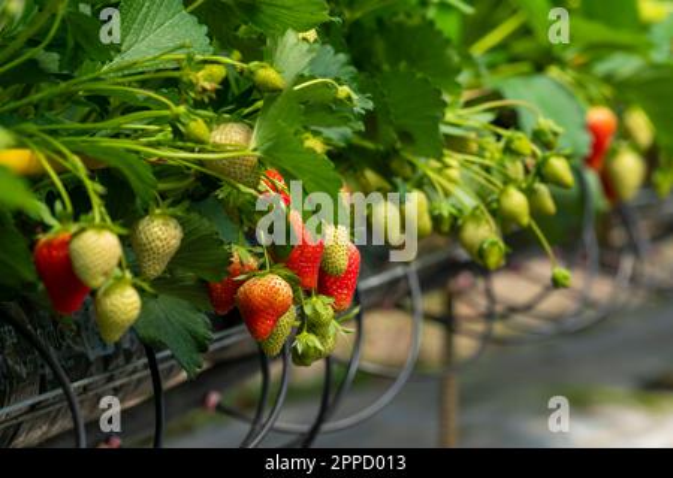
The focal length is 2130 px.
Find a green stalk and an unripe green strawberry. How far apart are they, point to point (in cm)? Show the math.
Green stalk: at (159, 151), depth ≈ 107.9 cm
Unripe green strawberry: at (156, 244), depth ≈ 109.0 cm
Offset in the image plane ≈ 4.7 cm
Depth offset = 109.0 - 107.9 = 1.1 cm
Distance = √(offset in the image plane² + depth offset²) = √(4.7² + 1.1²) = 4.8 cm
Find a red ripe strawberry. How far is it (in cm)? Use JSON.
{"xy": [59, 274], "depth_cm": 104.2}
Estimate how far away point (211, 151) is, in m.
1.091
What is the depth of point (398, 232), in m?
1.362
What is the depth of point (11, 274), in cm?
107.0
